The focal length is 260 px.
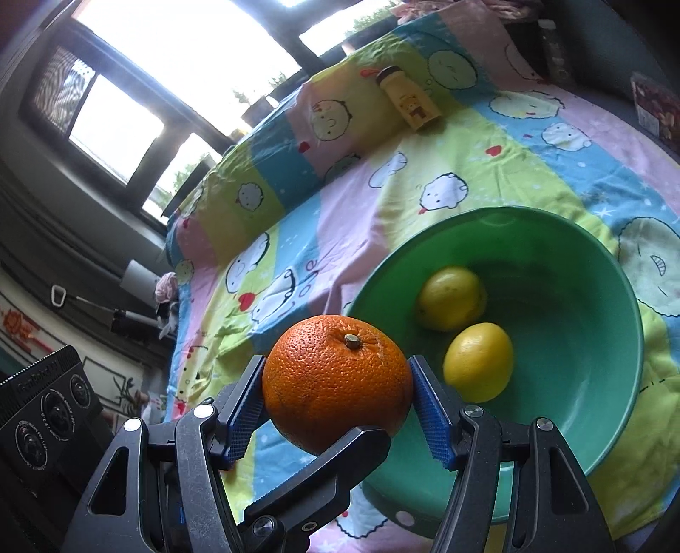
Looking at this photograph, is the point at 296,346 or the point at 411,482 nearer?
the point at 296,346

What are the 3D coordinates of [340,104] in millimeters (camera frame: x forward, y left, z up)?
(450, -4, 390)

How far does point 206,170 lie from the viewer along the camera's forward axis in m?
1.163

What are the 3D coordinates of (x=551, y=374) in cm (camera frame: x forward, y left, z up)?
(13.7, -15.5, -6.0)

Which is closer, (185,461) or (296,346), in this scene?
(185,461)

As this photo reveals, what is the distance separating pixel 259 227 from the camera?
634mm

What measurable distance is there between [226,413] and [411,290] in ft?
0.588

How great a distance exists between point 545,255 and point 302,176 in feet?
1.742

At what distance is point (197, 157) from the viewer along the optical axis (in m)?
1.121

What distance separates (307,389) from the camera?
86mm

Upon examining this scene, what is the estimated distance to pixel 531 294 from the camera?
17.3 centimetres

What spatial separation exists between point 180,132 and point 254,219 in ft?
2.787

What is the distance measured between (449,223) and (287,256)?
0.343 metres

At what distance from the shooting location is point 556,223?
123mm

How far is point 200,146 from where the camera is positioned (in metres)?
1.068

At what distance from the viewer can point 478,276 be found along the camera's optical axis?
201mm

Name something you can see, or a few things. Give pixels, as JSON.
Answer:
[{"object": "green plastic bowl", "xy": [595, 323]}]

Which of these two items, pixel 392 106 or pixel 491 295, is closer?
pixel 491 295
